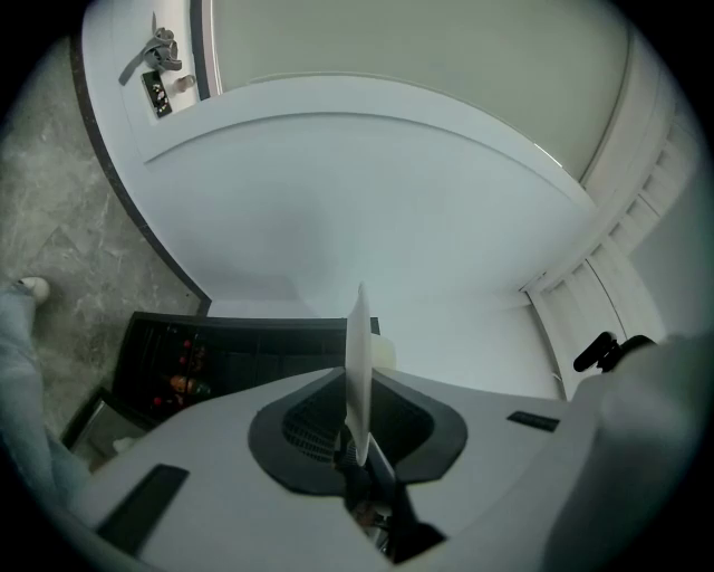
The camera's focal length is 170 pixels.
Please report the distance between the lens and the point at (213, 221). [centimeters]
48.1 cm
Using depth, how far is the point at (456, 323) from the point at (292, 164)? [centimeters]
122.9 cm
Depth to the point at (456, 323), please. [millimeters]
1034 mm
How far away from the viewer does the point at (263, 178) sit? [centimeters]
40.6 cm
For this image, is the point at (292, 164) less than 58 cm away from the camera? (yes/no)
Yes
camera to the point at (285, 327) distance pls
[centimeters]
45.3 cm
